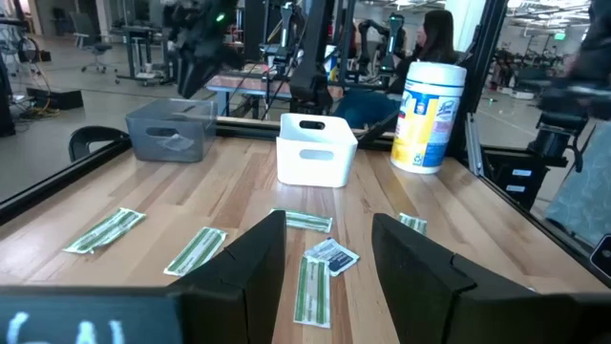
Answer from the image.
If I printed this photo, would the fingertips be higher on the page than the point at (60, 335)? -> Yes
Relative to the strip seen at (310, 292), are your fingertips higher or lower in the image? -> Higher
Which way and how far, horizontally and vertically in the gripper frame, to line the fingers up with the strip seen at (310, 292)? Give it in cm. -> Left 0.8 cm, down 16.5 cm
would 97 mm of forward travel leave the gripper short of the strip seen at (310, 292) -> Yes
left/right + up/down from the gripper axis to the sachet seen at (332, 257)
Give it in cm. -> Right 1.9 cm, down 16.3 cm
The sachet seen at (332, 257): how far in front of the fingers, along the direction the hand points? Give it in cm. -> 21.8 cm
